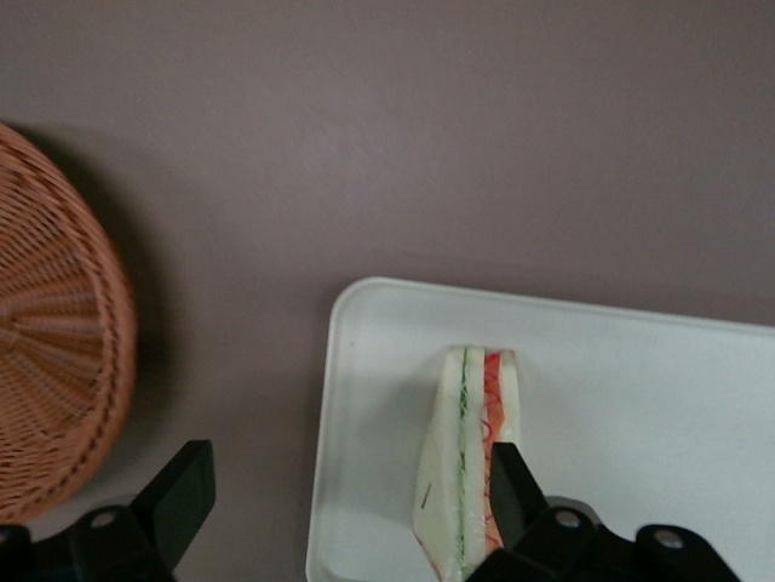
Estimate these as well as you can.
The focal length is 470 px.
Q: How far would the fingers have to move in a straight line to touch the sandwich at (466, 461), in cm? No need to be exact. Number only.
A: 15
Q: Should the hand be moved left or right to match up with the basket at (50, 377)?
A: left
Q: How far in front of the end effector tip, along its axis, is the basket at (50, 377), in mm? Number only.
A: 177
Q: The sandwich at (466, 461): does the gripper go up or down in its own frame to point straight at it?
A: down
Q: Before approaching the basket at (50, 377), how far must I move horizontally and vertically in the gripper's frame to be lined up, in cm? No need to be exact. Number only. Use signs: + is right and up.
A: [-24, -4]
